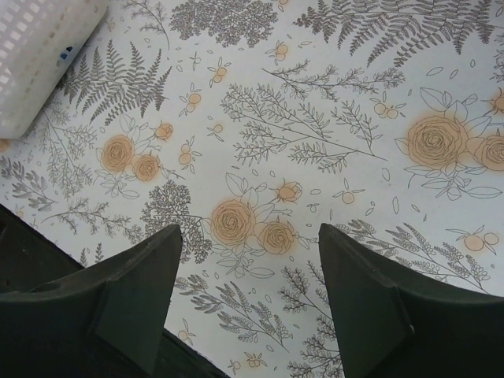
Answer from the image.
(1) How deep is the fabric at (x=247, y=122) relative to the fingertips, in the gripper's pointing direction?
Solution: 147 mm
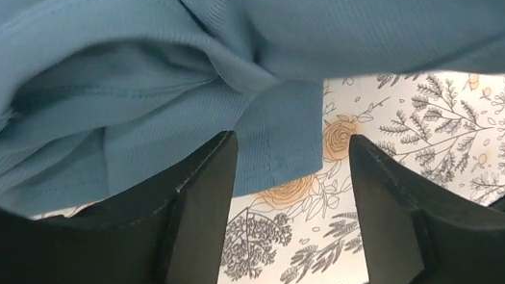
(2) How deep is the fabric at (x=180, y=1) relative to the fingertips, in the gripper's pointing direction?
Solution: 24 mm
